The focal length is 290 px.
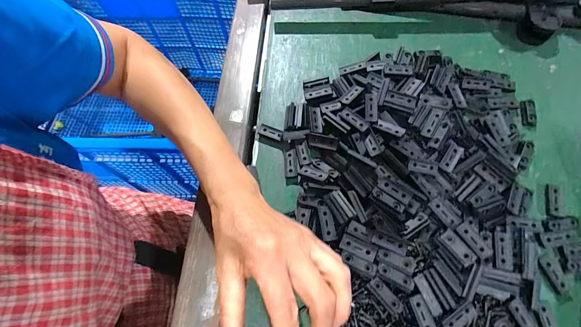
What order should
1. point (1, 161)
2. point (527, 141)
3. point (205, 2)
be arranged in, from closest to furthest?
point (1, 161)
point (527, 141)
point (205, 2)

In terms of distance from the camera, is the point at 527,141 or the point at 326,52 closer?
the point at 527,141

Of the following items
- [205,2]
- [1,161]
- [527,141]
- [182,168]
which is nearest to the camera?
[1,161]

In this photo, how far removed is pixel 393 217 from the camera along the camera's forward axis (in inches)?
11.38

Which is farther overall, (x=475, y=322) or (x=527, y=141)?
(x=527, y=141)

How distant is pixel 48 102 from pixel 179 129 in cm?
10.6

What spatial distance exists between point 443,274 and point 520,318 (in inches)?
3.07

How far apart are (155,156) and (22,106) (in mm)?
460

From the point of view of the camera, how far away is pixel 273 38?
42.9cm

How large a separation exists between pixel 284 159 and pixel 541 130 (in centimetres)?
30.7

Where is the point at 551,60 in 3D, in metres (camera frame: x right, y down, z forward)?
(0.352, -0.139, 0.392)

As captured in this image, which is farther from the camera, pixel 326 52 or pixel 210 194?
pixel 326 52

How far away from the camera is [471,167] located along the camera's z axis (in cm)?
31.3

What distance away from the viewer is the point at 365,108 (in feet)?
1.119

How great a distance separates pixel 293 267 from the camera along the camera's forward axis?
21.2 centimetres

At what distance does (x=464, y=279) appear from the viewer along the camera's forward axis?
272 millimetres

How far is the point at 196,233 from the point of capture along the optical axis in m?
0.310

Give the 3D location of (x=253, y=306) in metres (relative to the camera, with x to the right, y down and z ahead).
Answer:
(-0.037, 0.140, 0.285)

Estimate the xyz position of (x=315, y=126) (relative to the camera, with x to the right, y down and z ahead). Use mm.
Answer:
(30, -45, 353)

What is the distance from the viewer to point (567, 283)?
28.0 centimetres

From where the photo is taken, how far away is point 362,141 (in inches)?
12.85

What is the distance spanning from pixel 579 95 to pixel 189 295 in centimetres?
52.4

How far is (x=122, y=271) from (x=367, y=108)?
1.061 feet
